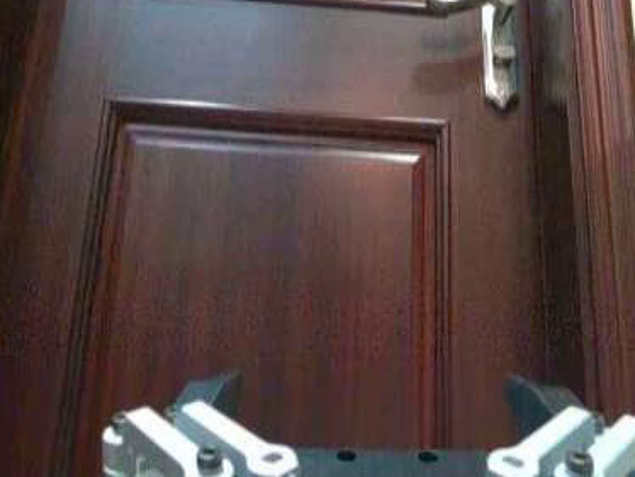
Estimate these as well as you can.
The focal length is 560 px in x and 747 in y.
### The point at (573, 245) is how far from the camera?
23 inches

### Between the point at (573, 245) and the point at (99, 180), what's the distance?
22 inches

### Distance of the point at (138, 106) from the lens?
28 inches

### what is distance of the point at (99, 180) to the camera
28 inches

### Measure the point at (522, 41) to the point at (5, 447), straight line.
29 inches

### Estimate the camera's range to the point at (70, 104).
28 inches

